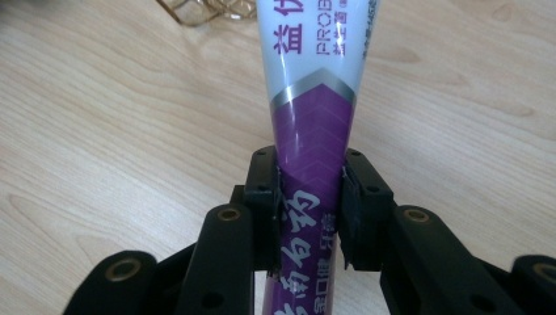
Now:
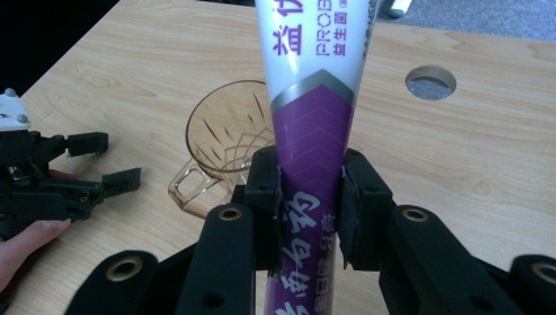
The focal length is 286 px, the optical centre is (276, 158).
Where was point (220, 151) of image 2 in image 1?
out of view
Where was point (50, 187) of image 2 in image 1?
moved
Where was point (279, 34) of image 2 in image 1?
moved
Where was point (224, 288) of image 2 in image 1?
on the gripper
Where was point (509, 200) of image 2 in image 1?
[527, 29]
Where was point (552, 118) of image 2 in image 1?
out of view
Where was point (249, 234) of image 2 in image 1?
on the gripper
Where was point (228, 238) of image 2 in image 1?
on the gripper
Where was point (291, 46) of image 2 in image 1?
moved
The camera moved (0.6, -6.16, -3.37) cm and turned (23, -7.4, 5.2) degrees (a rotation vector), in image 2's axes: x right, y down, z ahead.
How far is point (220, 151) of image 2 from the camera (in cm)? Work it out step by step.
Same point in image 1: out of view, so can't triangulate
Depth by eye ~ 25.2 cm
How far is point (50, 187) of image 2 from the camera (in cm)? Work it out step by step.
Same point in image 1: it moved, so can't triangulate
Depth by eye ~ 24.2 cm
